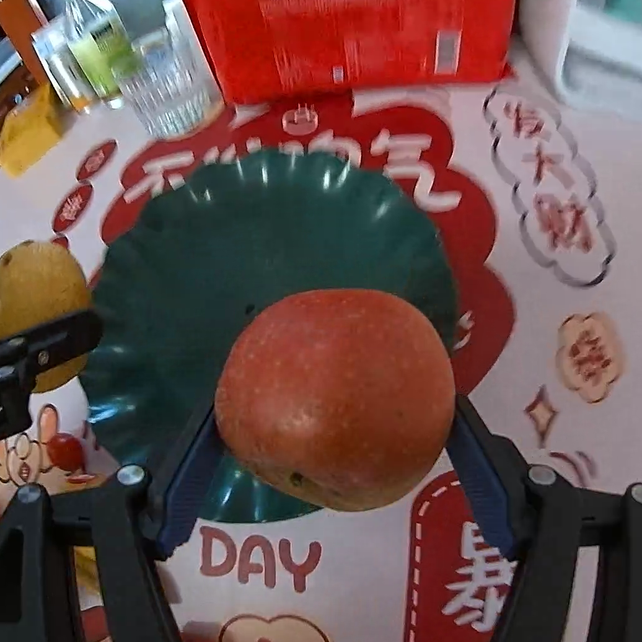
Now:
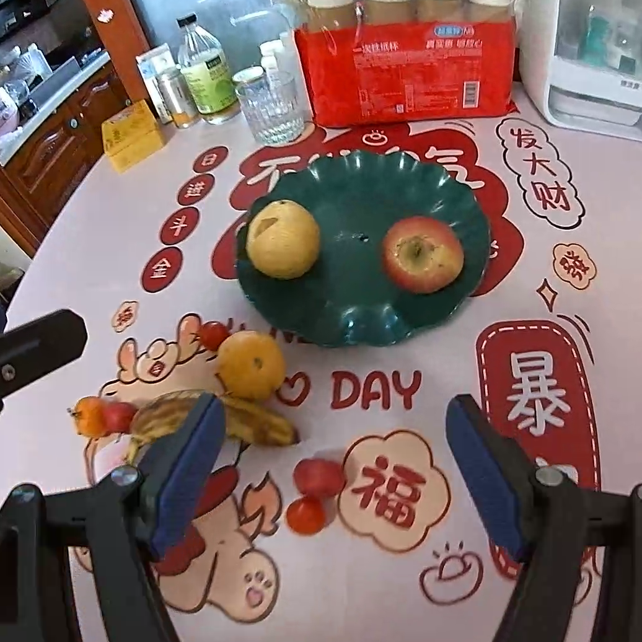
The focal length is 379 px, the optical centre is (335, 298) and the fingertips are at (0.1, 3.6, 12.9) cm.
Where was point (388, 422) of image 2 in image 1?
[273, 603]
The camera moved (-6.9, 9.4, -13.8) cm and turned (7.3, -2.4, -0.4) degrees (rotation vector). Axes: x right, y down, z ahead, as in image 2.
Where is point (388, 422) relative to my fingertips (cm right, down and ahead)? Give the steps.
Match in image 1: (273, 603)
Lens distortion: too large to triangulate
Depth ≈ 27.3 cm
Right of the camera ≈ 4.0 cm
Down from the camera ≈ 9.3 cm
Offset = (right, down, depth) − fingertips = (4.0, 9.3, 27.3) − (0.1, 3.6, 12.9) = (3.9, 5.7, 14.4) cm
Between the fingers? no
